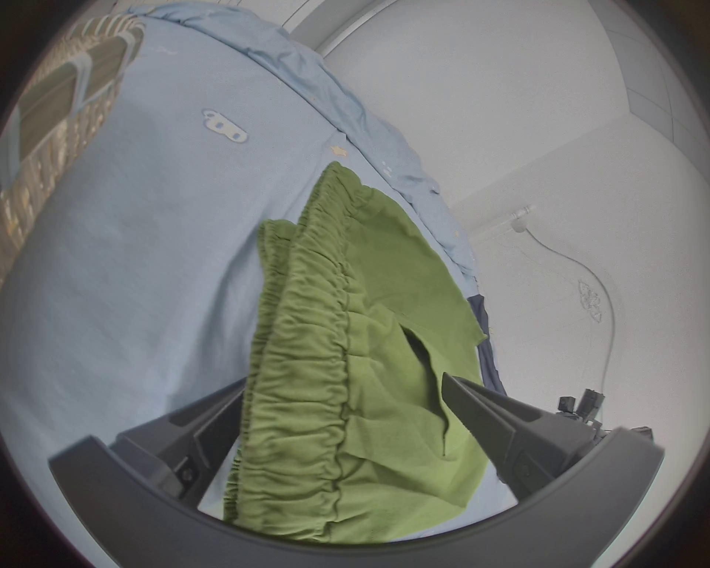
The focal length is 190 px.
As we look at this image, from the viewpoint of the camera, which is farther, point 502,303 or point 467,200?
point 467,200

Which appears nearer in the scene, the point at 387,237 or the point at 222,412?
the point at 222,412

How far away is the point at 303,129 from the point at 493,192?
170.2cm

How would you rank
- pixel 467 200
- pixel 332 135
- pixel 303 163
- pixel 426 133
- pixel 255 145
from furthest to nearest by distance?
pixel 467 200 > pixel 426 133 > pixel 332 135 > pixel 303 163 > pixel 255 145

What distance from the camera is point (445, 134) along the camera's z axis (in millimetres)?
1088

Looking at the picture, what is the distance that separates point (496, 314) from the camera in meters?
0.874

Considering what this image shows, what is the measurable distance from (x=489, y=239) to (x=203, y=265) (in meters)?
1.415

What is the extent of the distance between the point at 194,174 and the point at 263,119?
0.136m

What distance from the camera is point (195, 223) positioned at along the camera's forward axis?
0.081 m

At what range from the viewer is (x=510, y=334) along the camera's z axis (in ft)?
2.559

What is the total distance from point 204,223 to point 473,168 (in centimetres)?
182.5

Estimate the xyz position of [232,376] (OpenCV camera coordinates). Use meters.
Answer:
(-0.054, 0.041, 0.071)

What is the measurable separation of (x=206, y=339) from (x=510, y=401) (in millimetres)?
125

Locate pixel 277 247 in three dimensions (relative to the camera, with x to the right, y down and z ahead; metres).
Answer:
(-0.043, -0.021, 0.101)

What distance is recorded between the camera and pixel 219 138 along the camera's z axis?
10.9cm

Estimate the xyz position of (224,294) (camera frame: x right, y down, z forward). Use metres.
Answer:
(-0.064, 0.005, 0.082)

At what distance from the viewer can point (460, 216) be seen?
4.760 ft

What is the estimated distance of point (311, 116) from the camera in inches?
10.38

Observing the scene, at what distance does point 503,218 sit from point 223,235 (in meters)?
1.504

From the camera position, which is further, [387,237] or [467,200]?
[467,200]

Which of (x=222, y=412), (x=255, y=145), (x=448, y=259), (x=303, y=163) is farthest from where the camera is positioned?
(x=448, y=259)

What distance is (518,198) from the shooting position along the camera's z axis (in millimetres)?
1071

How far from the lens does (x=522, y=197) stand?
105.0 centimetres
